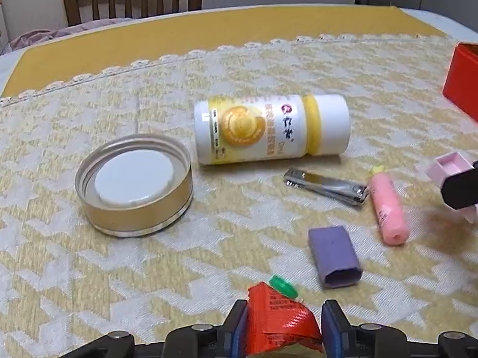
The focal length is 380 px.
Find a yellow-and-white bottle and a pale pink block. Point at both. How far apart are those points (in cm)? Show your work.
Yellow-and-white bottle: pixel (270, 126), depth ≈ 24.8 cm
Pale pink block: pixel (457, 160), depth ≈ 21.6 cm
Offset in the image plane ≈ 11.8 cm
Depth offset = 24.8 - 21.6 = 3.2 cm
Total distance = √(offset in the image plane² + depth offset²) = √(11.8² + 3.2²) = 12.2 cm
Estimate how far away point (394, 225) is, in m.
0.224
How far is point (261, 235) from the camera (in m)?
0.229
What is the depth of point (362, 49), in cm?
46.3
